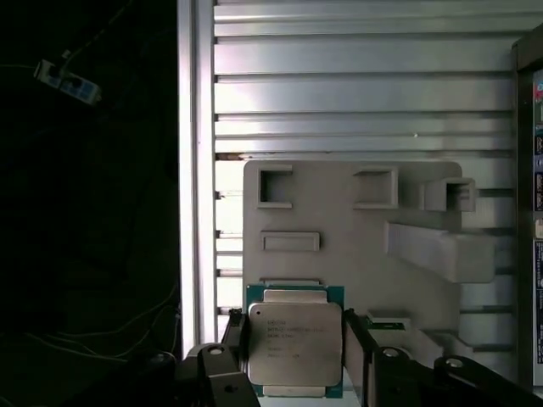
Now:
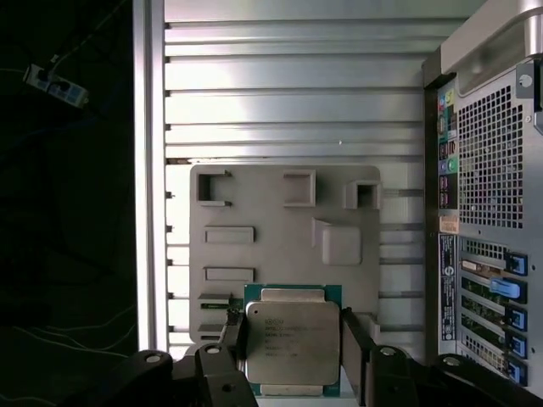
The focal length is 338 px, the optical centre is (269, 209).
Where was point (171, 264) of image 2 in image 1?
[220, 274]
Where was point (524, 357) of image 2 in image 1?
out of view
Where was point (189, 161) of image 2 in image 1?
[241, 156]
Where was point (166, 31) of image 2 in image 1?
[216, 8]
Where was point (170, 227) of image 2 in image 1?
[219, 232]
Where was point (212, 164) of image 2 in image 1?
[268, 159]
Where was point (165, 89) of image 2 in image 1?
[214, 74]
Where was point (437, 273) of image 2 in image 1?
[531, 285]
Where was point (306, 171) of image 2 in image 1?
[387, 167]
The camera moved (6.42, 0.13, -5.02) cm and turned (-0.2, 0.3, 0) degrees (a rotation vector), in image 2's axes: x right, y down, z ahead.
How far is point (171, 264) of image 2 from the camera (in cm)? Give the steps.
In image 1: (220, 274)
Lens distortion: small
Without the rotation = (220, 274) rotated by (0.2, -0.3, 0) degrees = (218, 273)
Parallax in x = 218 - 171 = 47 px
Pixels from centre = 218 - 269 = -51 px
Depth = (focal length · move right - pixels from centre · move ahead) / parallax = (338 · 6.42 - (-51) · (-5.02)) / 47 = (2169.96 - 256.02) / 47 = 1913.94 / 47 = 40.7 cm
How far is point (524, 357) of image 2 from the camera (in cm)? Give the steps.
In image 1: out of view, so can't triangulate
Depth by eye ≈ 24.3 cm
